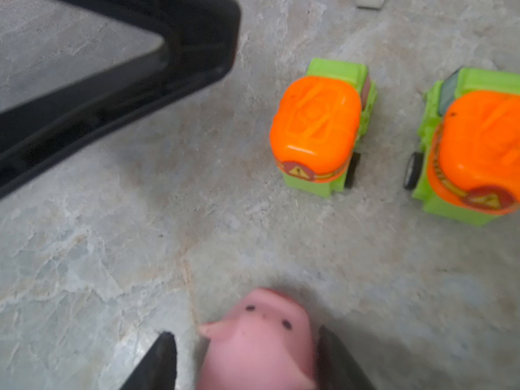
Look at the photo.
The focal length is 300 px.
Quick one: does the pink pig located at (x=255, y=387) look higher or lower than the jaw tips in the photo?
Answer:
lower
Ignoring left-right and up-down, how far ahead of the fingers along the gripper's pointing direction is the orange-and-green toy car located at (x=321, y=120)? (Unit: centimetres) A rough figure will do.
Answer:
2
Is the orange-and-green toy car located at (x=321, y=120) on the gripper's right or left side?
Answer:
right
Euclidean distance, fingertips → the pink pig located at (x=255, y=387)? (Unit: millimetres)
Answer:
15
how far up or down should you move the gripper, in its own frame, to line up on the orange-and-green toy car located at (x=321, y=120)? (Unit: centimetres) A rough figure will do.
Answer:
6 up
